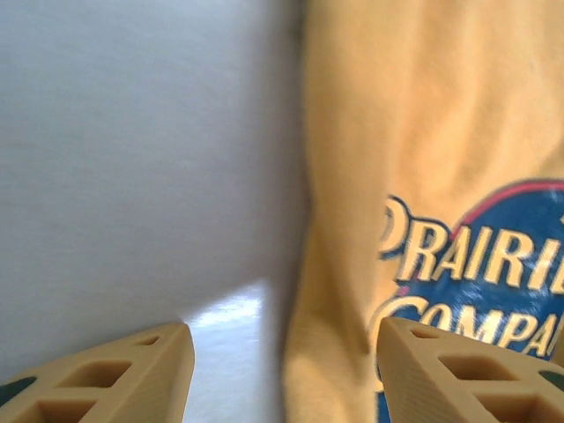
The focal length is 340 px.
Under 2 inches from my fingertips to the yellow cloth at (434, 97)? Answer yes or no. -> No
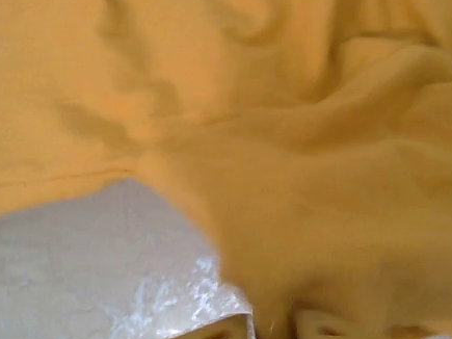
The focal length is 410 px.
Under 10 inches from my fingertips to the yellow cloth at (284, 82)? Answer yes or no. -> Yes
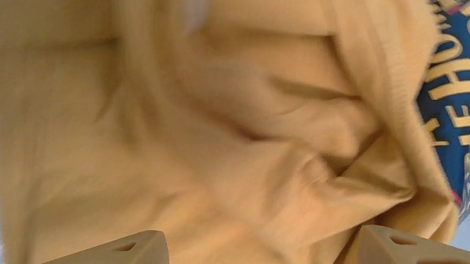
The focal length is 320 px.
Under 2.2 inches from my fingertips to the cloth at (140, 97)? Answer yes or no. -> No
